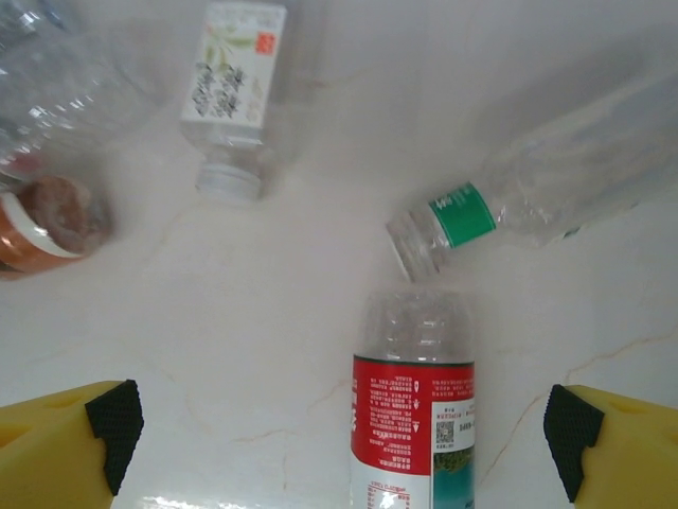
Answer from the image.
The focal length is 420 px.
<question>How far from the camera would you say the spot at pixel (481, 300) is in cm?</question>
<answer>about 26.6 cm</answer>
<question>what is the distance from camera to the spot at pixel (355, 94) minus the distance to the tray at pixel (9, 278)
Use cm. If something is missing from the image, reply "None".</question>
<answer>None</answer>
